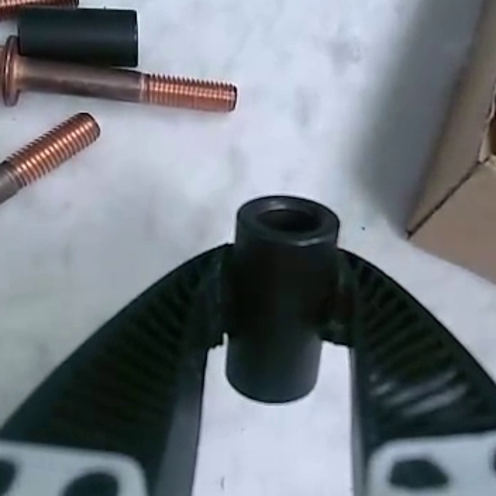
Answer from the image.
the sleeve real width:
2.5 cm
the sleeve len:
4.1 cm
